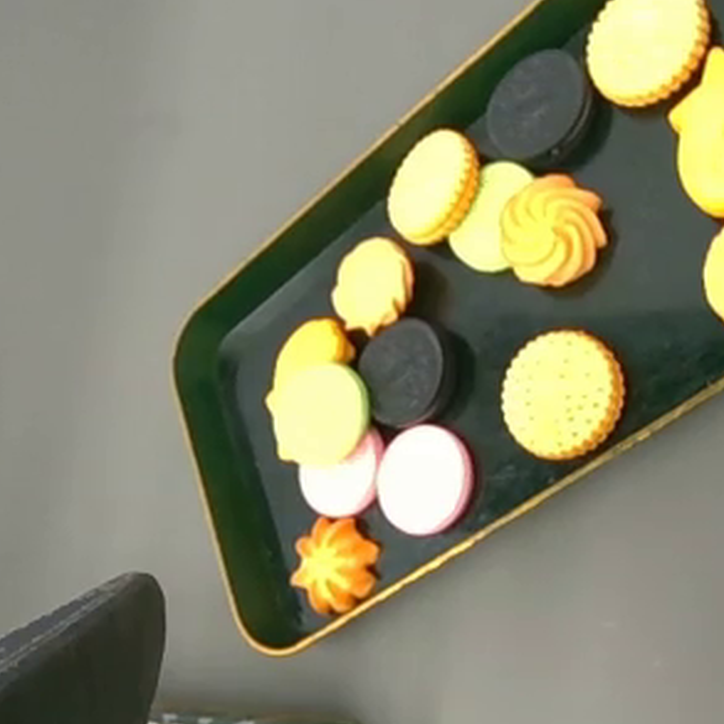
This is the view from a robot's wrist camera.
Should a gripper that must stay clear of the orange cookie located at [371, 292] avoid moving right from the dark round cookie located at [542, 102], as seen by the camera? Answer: No
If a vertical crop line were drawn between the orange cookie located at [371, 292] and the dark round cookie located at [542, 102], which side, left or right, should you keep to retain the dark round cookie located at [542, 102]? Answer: Right
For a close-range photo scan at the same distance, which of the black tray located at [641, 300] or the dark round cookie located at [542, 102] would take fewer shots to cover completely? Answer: The dark round cookie
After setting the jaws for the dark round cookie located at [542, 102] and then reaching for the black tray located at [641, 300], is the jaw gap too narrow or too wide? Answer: Too narrow
